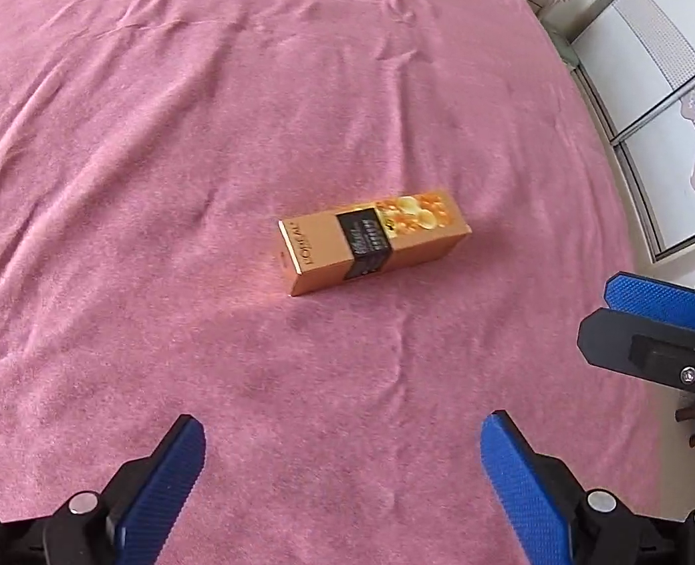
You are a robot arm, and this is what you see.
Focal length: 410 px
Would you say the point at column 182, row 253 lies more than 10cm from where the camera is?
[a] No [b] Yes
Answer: b
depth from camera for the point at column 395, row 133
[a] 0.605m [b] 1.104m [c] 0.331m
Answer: c
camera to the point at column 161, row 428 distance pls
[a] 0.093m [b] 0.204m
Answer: b
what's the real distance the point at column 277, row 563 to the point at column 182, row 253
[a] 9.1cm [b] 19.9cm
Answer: b
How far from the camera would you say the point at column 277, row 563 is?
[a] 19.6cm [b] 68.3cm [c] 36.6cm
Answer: a
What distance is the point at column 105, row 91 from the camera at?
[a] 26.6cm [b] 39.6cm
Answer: a
